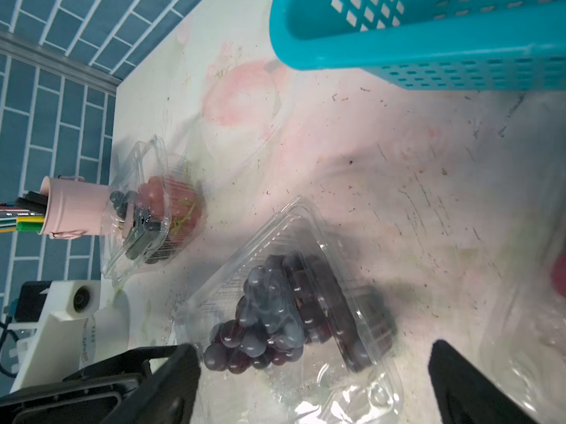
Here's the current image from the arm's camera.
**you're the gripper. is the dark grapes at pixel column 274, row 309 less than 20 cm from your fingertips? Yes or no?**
Yes.

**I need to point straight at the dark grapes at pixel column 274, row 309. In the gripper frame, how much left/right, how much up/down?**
Left 2.4 cm, then down 6.2 cm.

